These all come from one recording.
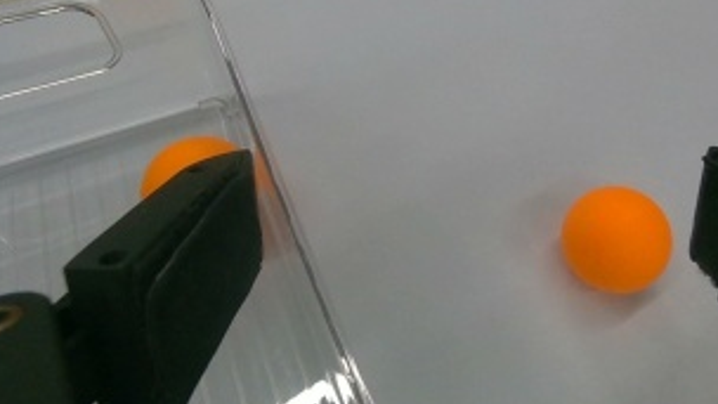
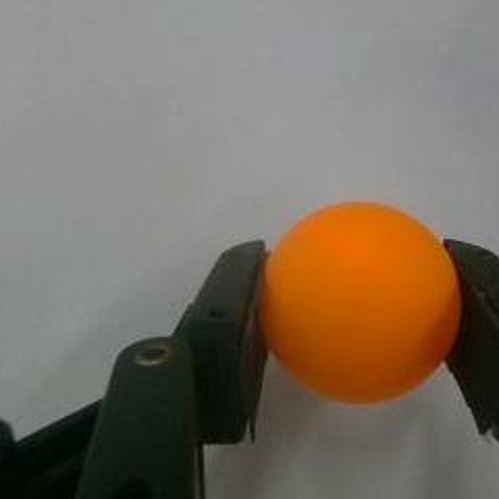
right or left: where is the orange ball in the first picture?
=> right
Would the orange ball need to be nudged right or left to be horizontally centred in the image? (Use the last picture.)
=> left
